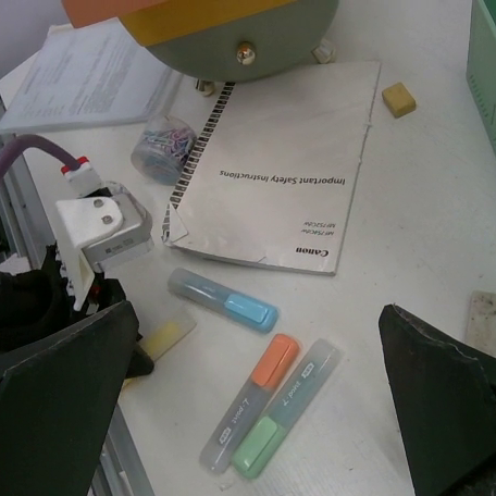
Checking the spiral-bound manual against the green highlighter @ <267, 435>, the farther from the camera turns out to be the spiral-bound manual.
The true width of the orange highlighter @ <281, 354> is 23 mm.
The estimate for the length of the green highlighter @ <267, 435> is 118 mm.
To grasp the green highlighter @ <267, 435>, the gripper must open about 23 mm.
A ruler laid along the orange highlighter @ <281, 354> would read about 122 mm.
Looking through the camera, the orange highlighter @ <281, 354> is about 342 mm away.
